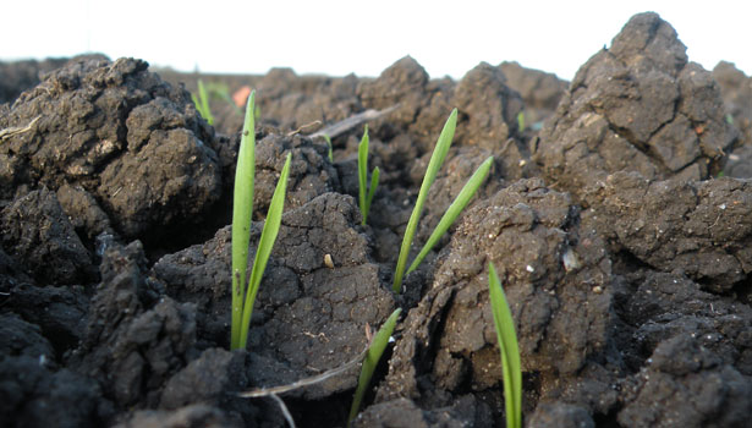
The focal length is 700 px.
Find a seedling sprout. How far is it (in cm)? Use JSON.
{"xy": [245, 229], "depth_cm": 20.7}
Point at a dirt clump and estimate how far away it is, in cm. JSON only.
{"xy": [637, 114], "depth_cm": 33.7}
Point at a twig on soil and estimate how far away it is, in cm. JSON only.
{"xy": [305, 380], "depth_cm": 19.6}
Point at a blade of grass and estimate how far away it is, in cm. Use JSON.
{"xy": [242, 217], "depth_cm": 20.6}
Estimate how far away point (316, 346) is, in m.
0.23
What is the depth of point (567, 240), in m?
0.21
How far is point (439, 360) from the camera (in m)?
0.21
